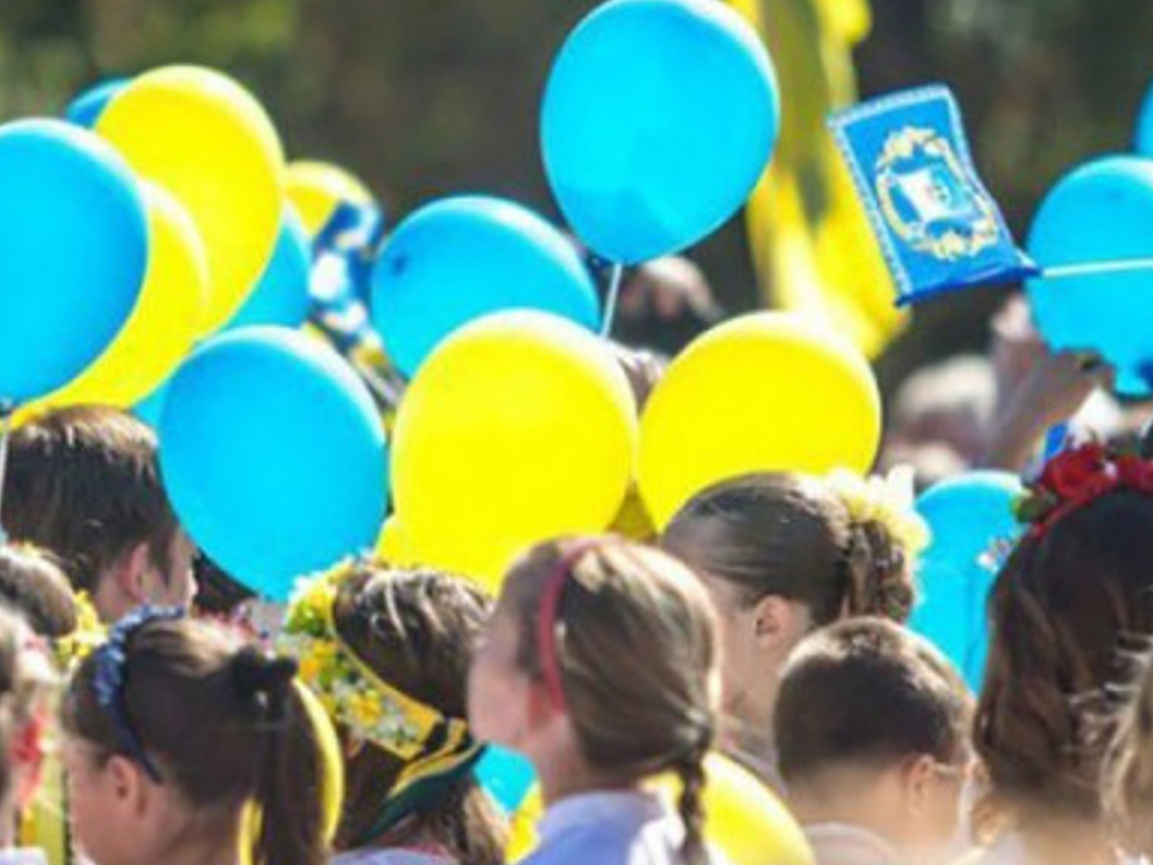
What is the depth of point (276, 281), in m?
17.36
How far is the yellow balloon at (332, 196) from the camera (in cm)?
2004.7
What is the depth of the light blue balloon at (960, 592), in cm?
1402.3
